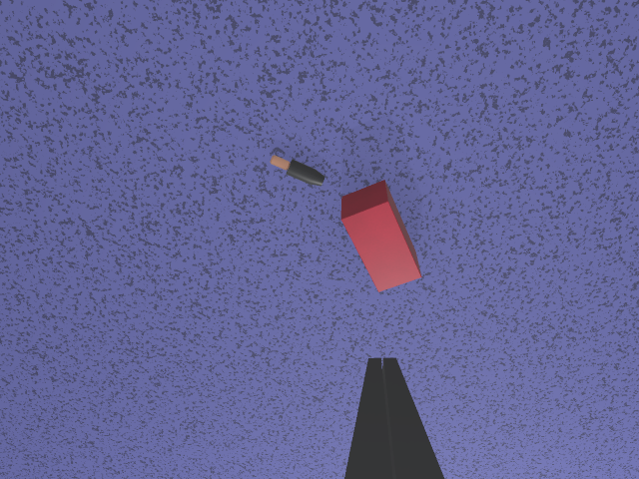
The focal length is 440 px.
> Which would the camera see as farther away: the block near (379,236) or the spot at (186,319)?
The spot at (186,319).
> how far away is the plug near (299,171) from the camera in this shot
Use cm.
25.2 centimetres.
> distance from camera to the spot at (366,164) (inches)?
10.1 inches.
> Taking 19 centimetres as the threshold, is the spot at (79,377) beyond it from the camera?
Yes.
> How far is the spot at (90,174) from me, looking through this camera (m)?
0.272 metres.
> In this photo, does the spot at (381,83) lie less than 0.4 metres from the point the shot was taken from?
Yes.
